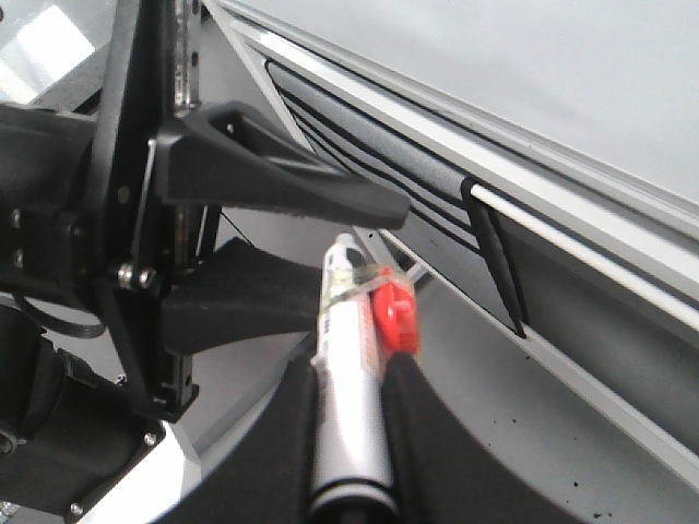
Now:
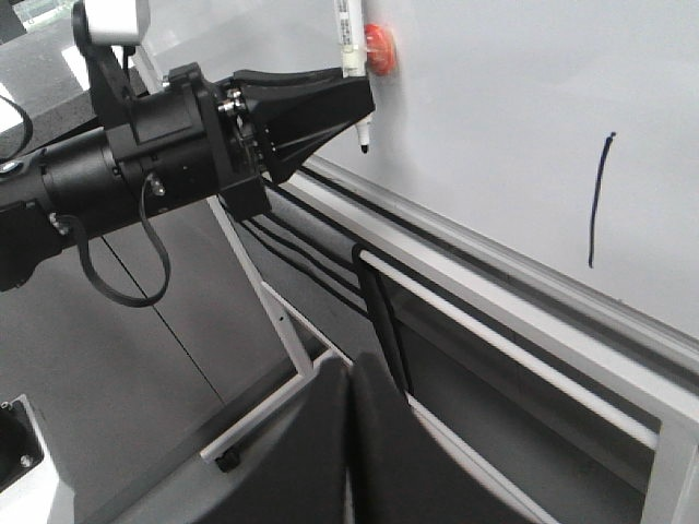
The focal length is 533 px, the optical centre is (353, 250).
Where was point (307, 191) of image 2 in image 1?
[400, 119]
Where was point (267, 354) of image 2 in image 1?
hidden
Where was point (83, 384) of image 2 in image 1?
hidden
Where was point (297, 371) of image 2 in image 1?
hidden
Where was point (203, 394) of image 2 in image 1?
hidden
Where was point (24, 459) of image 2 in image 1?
[147, 437]
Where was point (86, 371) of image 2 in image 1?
hidden
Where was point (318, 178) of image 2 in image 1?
[418, 105]
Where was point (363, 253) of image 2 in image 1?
[474, 189]
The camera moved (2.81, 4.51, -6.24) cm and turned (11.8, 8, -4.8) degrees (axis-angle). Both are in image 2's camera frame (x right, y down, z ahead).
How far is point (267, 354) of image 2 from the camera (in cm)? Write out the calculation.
In image 1: hidden, so can't triangulate
Depth by eye ≈ 117.0 cm
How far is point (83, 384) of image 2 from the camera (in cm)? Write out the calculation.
In image 1: hidden, so can't triangulate
Depth by eye ≈ 96.4 cm
